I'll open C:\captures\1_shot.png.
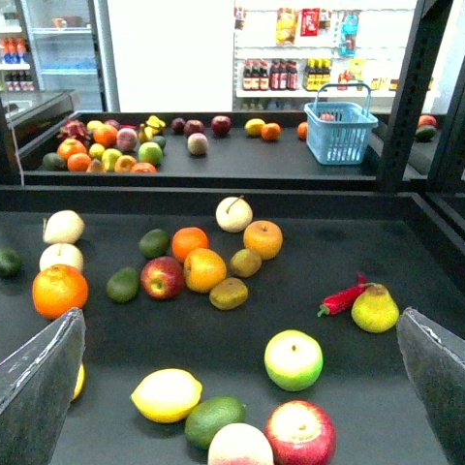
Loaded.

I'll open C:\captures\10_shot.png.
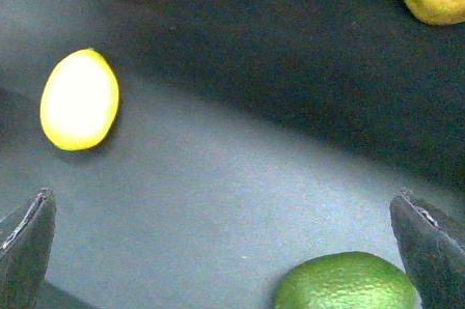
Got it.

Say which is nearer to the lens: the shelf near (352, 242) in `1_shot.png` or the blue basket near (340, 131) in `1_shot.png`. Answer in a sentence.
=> The shelf sits closer.
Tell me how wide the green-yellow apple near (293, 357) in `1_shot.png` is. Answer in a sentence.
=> It measures about 3.3 inches.
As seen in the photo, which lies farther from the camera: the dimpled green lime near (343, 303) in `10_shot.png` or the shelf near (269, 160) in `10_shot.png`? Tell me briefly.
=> Farther: the shelf
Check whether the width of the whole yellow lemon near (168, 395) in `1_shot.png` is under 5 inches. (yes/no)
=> Yes
